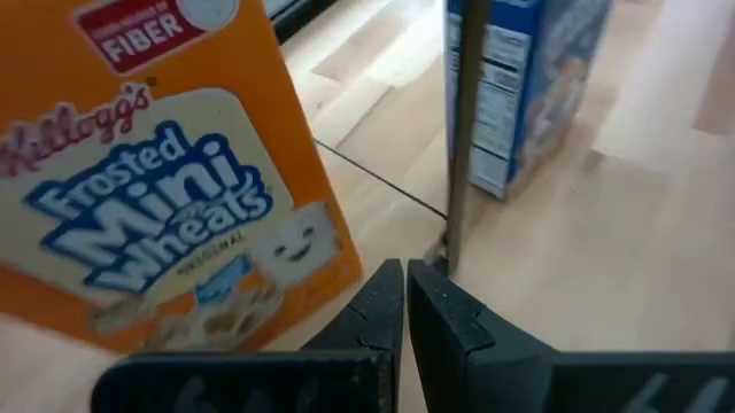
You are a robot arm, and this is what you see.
Please report the distance between the lens and pixel (561, 185).
a: 0.213 meters
b: 0.087 meters
c: 0.137 meters
a

Would you say pixel (294, 209) or pixel (593, 232) is farther from the camera?
a: pixel (593, 232)
b: pixel (294, 209)
a

From the camera's point of view, is pixel (396, 49) or pixel (325, 296) farther away?
a: pixel (325, 296)
b: pixel (396, 49)
b

Please estimate how far pixel (396, 49) lies from pixel (386, 192).
a: 0.307 meters
b: 0.190 meters
b

Give me the depth of pixel (386, 192).
a: 0.313 meters
b: 0.171 meters
b

Pixel (38, 339) — depth?
a: 0.153 meters
b: 0.022 meters
c: 0.043 meters
d: 0.081 meters
a

Tell me the distance between pixel (561, 185) and pixel (38, 339).
a: 0.264 meters
b: 0.422 meters
a

